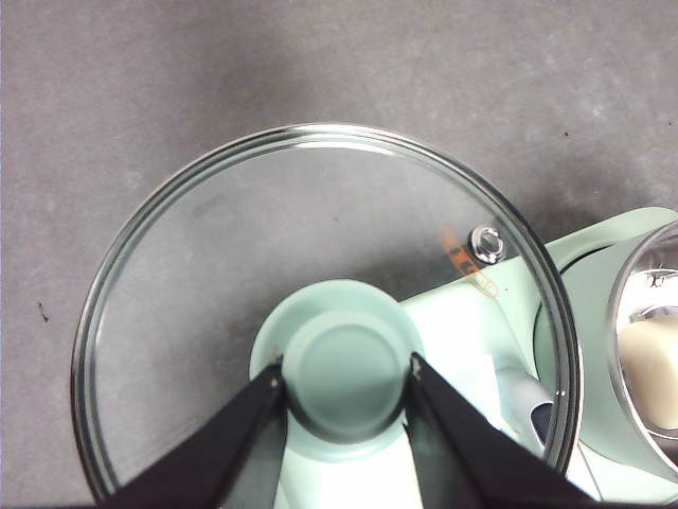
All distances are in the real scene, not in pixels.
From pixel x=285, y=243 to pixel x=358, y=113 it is 132 millimeters.
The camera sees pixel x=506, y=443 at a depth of 80 millimeters.
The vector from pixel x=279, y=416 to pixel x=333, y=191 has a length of 312 millimeters.
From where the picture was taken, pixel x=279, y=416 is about 104 millimeters away.
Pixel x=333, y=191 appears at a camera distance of 403 millimeters.
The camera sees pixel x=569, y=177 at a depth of 426 millimeters.
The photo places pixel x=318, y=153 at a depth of 405 millimeters.
